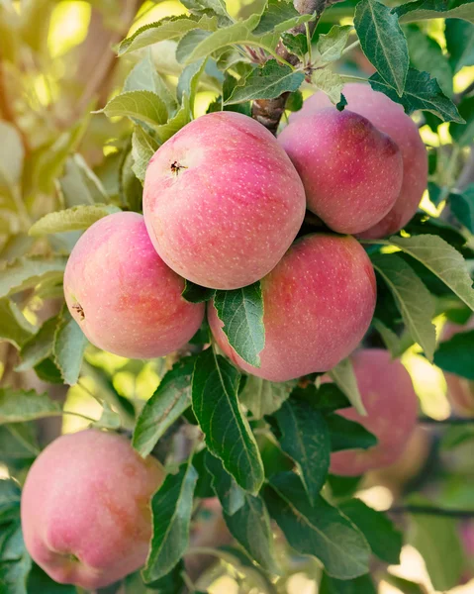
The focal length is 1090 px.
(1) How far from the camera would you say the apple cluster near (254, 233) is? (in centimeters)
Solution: Approx. 44 centimeters
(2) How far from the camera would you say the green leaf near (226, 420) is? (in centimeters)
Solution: Approx. 50 centimeters
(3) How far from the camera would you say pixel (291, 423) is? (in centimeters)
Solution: Approx. 57 centimeters
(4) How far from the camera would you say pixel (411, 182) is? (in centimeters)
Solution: Approx. 53 centimeters
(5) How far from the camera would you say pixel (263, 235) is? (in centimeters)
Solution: Approx. 45 centimeters
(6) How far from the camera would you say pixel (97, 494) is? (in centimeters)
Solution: Approx. 57 centimeters
